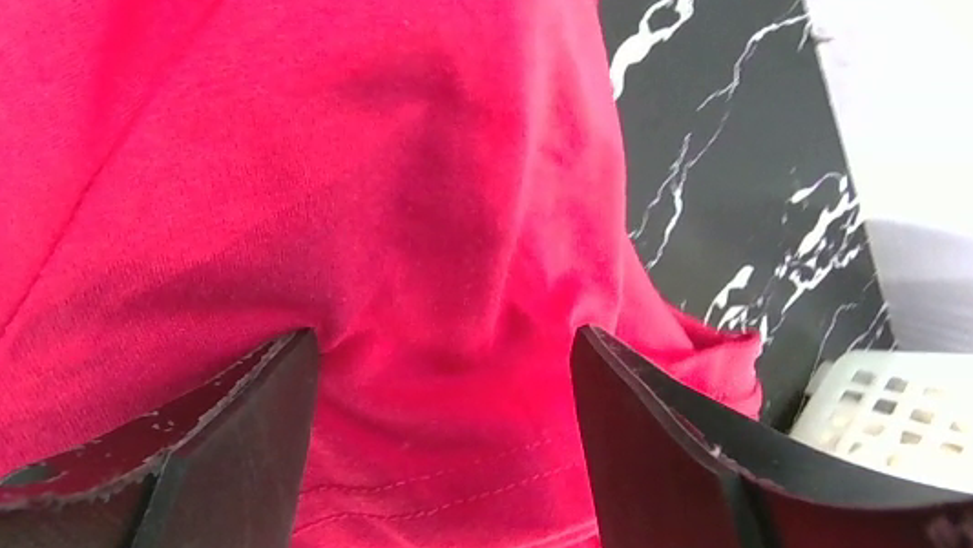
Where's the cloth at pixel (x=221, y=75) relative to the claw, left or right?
Left.
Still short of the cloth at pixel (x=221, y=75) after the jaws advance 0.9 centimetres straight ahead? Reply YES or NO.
YES.
